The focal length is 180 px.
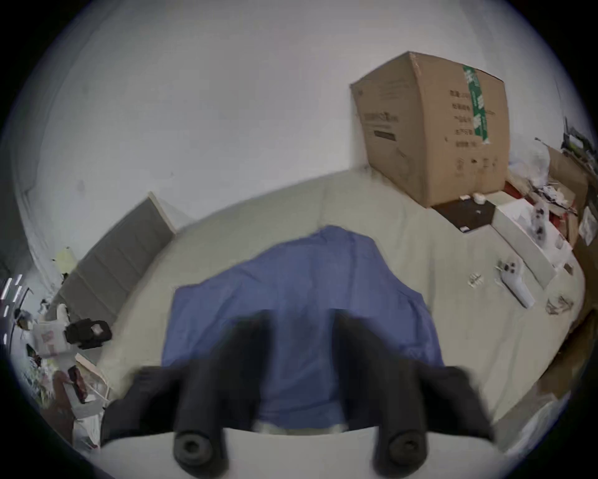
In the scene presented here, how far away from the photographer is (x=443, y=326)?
0.23 m

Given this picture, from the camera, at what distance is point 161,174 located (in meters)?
0.97

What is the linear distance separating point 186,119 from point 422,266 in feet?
4.42

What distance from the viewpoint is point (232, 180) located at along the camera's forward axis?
104.4 cm

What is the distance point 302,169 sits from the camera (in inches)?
40.22

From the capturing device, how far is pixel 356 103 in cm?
75.7

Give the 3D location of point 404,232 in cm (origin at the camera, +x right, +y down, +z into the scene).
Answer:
(31.2, -2.1, 46.2)

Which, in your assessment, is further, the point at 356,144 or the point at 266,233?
the point at 356,144

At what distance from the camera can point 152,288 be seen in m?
0.72

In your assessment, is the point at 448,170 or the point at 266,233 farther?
the point at 266,233

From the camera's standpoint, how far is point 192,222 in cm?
120.4

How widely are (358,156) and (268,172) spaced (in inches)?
22.25

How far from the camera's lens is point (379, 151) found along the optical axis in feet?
2.46

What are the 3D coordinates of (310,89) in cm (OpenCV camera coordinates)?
(6.2, -82.9, 74.0)

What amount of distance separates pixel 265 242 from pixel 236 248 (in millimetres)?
144

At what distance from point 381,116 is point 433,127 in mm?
291

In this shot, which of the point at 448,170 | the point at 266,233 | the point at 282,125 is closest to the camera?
the point at 448,170

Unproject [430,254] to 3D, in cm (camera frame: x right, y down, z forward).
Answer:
(33.5, 3.7, 36.7)

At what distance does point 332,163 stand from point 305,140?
0.22 metres

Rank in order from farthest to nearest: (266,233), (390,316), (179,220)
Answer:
(179,220), (266,233), (390,316)

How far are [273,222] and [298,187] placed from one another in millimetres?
391

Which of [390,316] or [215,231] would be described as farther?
[215,231]

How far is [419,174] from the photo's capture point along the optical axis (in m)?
0.49
